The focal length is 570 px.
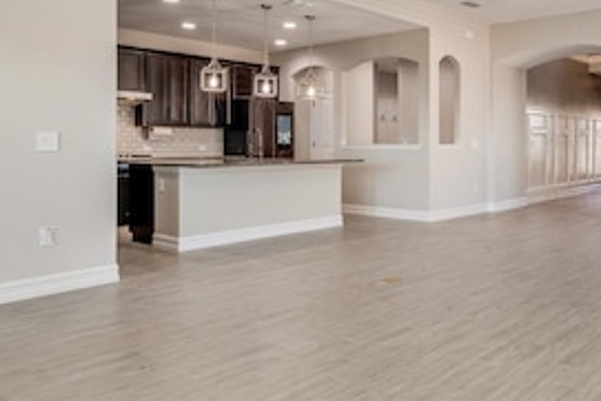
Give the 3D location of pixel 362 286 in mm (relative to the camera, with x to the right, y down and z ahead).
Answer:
(529, 660, 4555)

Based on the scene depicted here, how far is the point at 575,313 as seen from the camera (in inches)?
143

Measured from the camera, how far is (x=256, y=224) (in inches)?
275

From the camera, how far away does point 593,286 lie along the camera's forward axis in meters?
4.23

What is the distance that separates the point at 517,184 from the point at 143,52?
6.47m

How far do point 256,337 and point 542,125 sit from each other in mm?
8736

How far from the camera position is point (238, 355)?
10.7ft

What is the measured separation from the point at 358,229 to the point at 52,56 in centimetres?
425

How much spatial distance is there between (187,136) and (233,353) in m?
7.42

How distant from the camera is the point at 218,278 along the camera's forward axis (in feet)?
16.6

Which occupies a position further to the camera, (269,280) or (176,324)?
(269,280)

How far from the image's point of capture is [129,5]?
7.40 m

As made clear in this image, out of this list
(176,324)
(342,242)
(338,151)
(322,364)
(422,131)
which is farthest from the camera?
(338,151)

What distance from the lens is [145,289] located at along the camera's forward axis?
15.7 ft

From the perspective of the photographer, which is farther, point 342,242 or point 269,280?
point 342,242

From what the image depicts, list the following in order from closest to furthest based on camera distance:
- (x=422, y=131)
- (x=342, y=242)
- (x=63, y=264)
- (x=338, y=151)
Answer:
1. (x=63, y=264)
2. (x=342, y=242)
3. (x=422, y=131)
4. (x=338, y=151)

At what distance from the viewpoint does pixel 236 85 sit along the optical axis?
10.3 metres

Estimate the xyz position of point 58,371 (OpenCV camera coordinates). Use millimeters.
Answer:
(-1139, 816, 3196)

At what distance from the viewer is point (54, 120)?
14.8 feet

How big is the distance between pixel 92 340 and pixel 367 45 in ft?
21.7

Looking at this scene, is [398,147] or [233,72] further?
[233,72]

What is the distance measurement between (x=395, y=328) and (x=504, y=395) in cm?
104

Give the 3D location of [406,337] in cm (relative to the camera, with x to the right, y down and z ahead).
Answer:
(65, 79, 337)
